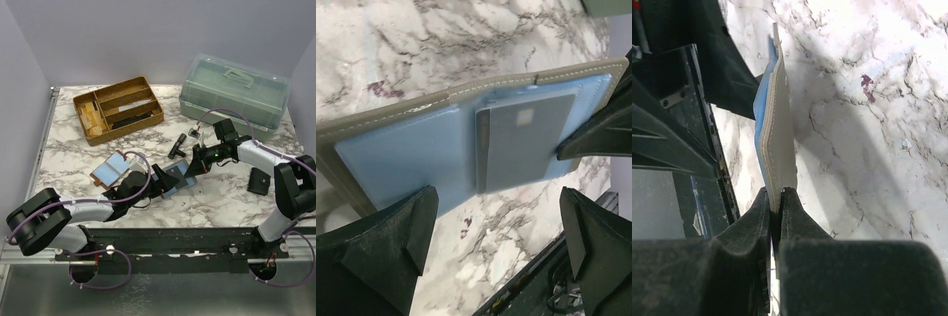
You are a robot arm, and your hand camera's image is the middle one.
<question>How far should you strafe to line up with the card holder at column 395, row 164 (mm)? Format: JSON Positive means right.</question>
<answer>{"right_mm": -47}</answer>
